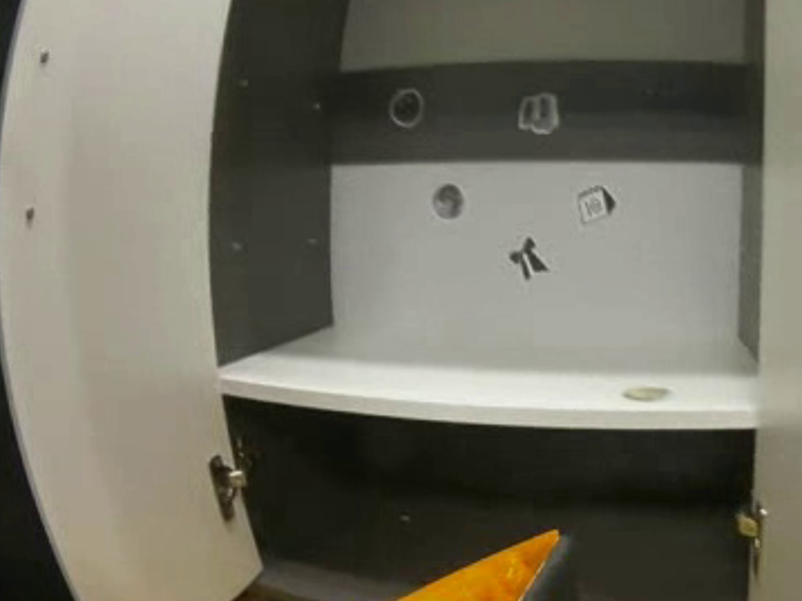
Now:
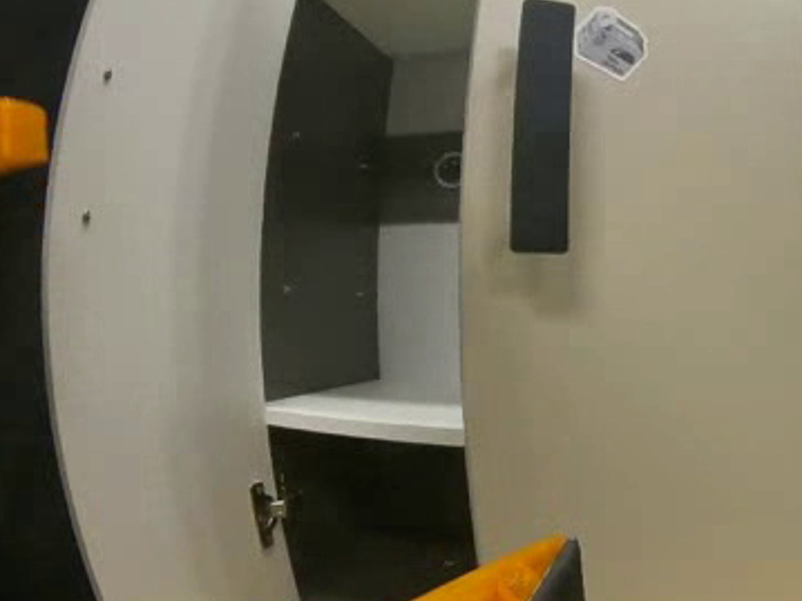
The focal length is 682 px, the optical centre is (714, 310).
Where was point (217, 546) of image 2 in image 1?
[182, 524]
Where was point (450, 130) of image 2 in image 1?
[409, 66]
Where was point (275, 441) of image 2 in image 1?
[232, 410]
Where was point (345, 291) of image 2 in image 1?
[296, 240]
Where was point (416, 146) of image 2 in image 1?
[371, 82]
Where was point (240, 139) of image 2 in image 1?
[186, 98]
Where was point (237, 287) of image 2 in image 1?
[187, 252]
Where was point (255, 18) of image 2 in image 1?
out of view
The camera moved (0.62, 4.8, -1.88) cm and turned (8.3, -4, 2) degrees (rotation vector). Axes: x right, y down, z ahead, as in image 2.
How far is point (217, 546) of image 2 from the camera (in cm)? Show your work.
Same point in image 1: (182, 524)
Lens distortion: too large to triangulate
Estimated depth ≈ 40.5 cm
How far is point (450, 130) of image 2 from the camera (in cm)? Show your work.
Same point in image 1: (409, 66)
Lens distortion: too large to triangulate
Estimated depth ≈ 77.9 cm
